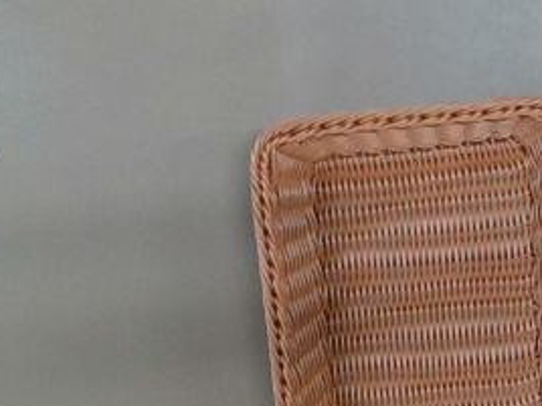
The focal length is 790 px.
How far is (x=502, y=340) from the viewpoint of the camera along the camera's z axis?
2.000ft

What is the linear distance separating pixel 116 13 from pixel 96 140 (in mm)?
102

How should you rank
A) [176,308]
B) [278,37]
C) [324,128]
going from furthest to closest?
1. [176,308]
2. [278,37]
3. [324,128]

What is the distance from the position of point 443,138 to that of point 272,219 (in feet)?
0.471

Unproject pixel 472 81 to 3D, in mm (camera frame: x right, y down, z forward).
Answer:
(155, -94, 589)

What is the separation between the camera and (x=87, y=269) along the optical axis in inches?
26.56

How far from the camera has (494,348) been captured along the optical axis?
612 mm

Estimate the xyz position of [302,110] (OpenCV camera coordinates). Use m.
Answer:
(0.026, -0.073, 0.619)

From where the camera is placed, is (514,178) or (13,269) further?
(13,269)

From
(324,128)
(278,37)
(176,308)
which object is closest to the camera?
(324,128)

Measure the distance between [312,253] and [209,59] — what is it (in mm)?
172

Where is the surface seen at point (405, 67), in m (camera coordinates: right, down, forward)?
(0.104, -0.105, 0.598)

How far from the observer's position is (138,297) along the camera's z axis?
2.196 ft

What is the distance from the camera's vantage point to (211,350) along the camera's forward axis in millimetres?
663

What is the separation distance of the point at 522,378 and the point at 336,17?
32.4cm

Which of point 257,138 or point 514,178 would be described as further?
point 257,138

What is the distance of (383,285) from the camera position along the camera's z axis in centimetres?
62.3

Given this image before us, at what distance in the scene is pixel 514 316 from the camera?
23.81 inches

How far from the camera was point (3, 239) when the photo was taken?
0.686m

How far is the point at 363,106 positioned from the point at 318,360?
0.673ft

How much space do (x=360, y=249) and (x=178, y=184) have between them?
0.155m

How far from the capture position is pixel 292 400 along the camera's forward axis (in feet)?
1.958

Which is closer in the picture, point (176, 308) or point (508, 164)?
point (508, 164)
